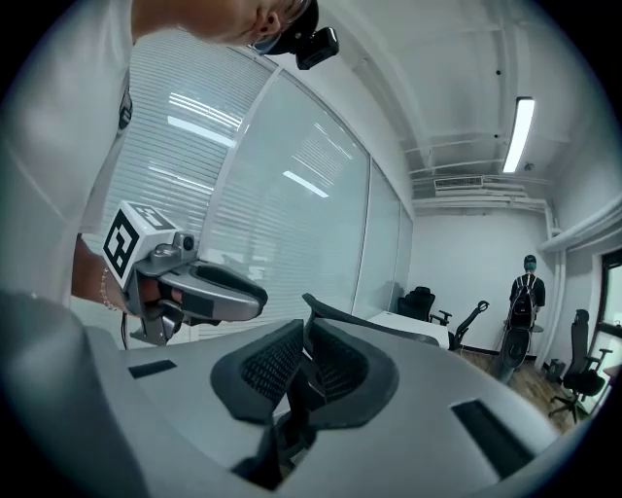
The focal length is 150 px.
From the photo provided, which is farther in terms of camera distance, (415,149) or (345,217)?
(415,149)

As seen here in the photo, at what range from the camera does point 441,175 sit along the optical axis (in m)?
2.29

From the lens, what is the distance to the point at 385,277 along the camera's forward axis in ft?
5.81

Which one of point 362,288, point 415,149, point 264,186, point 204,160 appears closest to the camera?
point 204,160

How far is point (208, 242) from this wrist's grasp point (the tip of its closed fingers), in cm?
57.3

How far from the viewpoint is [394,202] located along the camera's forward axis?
1894mm

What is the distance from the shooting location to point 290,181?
0.75m

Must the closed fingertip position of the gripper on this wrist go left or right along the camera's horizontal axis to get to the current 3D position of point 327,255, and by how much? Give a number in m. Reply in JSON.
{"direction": "right", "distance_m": 0.112}

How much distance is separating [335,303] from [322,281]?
268 mm

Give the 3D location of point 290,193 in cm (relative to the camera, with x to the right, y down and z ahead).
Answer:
(-11.5, -28.7, 75.7)

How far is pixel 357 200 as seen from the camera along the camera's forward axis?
1212mm

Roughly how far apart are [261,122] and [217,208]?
0.51 m

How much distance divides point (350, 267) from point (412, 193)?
283.5cm

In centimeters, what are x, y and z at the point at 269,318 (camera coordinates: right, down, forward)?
(-21.8, 37.6, 70.5)

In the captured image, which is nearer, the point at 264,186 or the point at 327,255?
the point at 264,186

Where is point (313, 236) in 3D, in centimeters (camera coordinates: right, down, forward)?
(1.2, -5.9, 88.8)

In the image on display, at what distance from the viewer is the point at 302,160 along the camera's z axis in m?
0.80

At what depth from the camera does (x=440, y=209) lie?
263.8cm

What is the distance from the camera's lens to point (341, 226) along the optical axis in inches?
42.35

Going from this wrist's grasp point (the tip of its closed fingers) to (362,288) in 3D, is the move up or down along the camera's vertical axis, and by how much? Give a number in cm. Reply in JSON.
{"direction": "down", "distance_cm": 34.9}

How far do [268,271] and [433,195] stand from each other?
11.843 ft

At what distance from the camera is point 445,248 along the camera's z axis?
8.126ft

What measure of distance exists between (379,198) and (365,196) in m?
0.33

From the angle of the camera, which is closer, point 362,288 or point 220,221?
point 220,221

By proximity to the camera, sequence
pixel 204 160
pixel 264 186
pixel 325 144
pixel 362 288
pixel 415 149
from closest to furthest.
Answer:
pixel 204 160
pixel 264 186
pixel 325 144
pixel 362 288
pixel 415 149

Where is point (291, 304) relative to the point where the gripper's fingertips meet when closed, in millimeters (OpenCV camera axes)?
(-108, 278, 687)

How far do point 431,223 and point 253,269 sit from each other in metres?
3.70
